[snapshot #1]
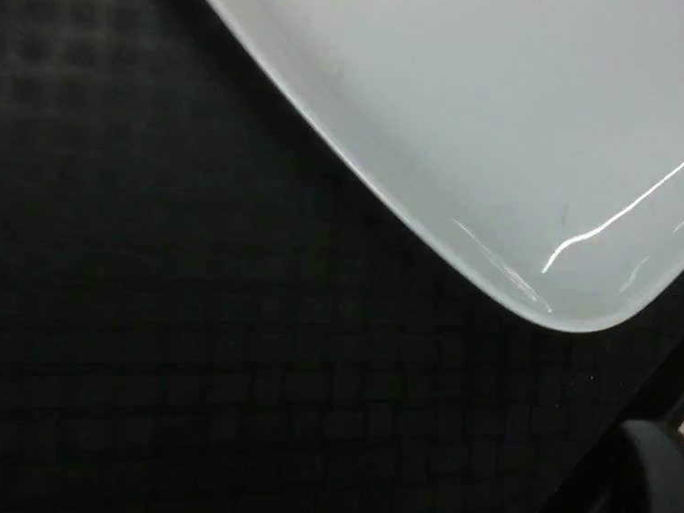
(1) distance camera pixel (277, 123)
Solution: About 0.22 metres
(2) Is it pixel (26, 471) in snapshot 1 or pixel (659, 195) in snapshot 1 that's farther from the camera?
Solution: Pixel (659, 195) in snapshot 1
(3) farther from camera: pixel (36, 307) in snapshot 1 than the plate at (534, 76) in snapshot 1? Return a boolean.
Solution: False
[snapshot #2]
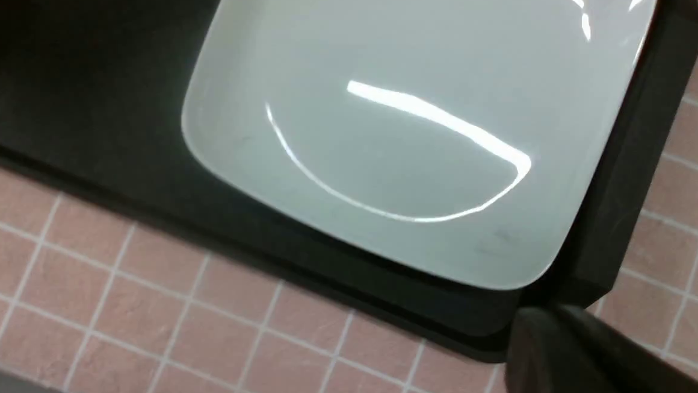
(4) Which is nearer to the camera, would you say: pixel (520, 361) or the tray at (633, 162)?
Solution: Pixel (520, 361)
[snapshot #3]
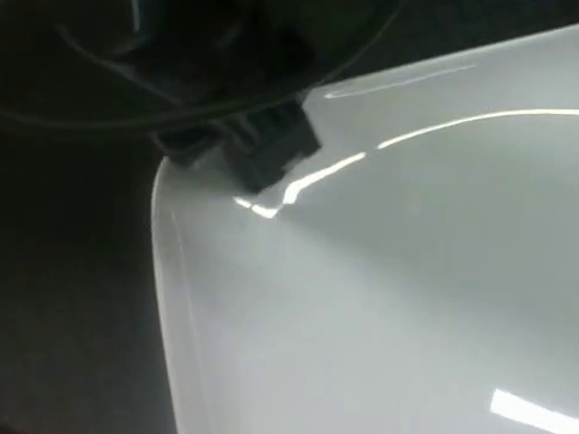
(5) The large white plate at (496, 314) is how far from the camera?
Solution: About 0.39 metres
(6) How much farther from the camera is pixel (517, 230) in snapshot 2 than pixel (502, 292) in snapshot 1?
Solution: 0.12 metres
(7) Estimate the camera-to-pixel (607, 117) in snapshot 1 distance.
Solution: About 0.25 metres
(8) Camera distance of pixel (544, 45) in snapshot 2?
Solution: About 0.35 metres
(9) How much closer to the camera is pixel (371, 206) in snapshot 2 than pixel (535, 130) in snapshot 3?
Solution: 0.07 metres
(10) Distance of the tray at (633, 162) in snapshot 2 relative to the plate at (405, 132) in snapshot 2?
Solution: About 0.14 metres
